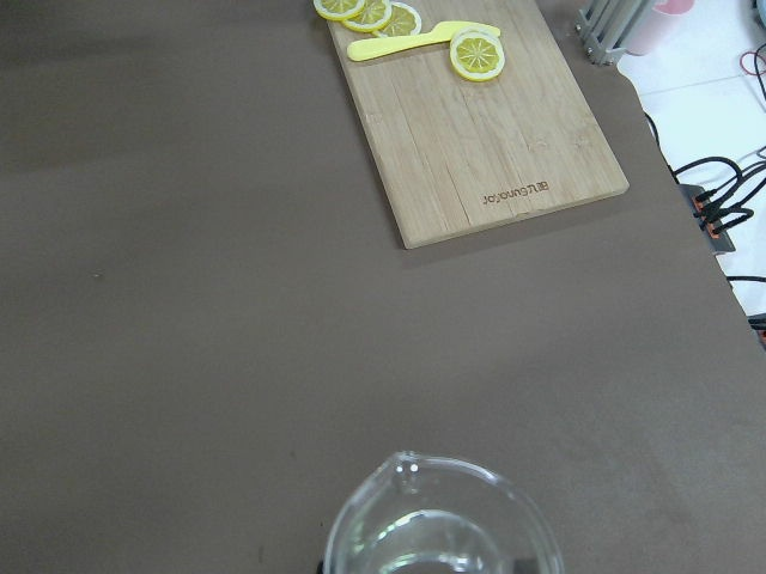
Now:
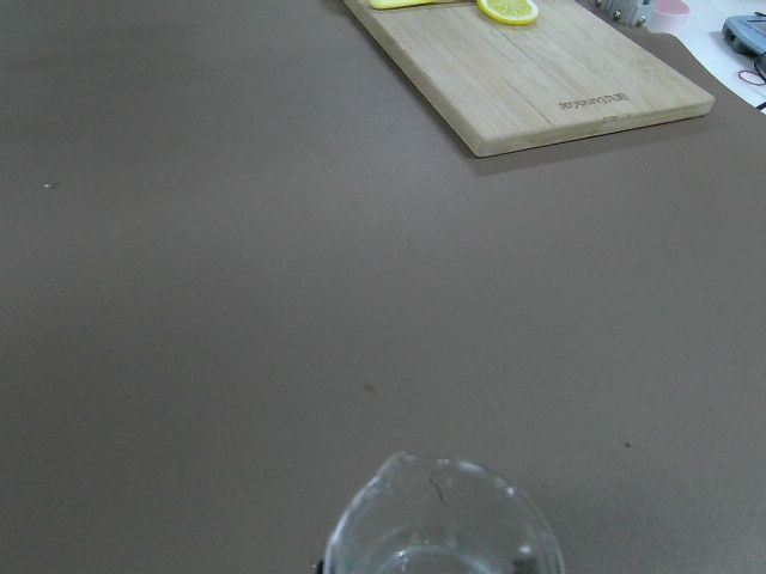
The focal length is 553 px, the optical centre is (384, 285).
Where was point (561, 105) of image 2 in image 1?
[485, 199]
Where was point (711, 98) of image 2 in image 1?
[626, 184]
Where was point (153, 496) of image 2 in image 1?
[173, 514]
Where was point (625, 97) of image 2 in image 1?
[546, 186]
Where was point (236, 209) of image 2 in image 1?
[222, 303]
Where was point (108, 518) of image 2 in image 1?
[151, 524]
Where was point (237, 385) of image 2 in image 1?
[218, 448]
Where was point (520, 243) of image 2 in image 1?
[417, 339]
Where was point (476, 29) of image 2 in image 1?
[440, 88]
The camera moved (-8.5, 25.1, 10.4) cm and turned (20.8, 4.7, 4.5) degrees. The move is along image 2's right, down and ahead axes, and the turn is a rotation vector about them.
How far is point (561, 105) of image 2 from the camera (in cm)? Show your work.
Match in image 1: (485, 199)
Lens distortion: small
With the camera's turn undone = (485, 199) rotated by (-20.8, -4.7, -4.5) degrees = (440, 396)
Disparity in y = 396 - 105 = 291 px
Pixels from centre = 396 - 285 = 111 px
Depth = (focal length * move down - pixels from centre * move ahead) / disparity = (553 * 25.1 - 111 * 10.4) / 291 = (13880.3 - 1154.4) / 291 = 12725.9 / 291 = 43.7 cm
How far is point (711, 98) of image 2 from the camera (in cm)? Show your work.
Match in image 1: (626, 184)
Lens distortion: small
With the camera's turn undone = (626, 184) rotated by (-20.8, -4.7, -4.5) degrees = (572, 370)
Disparity in y = 370 - 98 = 272 px
Pixels from centre = 370 - 285 = 85 px
Depth = (focal length * move down - pixels from centre * move ahead) / disparity = (553 * 25.1 - 85 * 10.4) / 272 = (13880.3 - 884) / 272 = 12996.3 / 272 = 47.8 cm
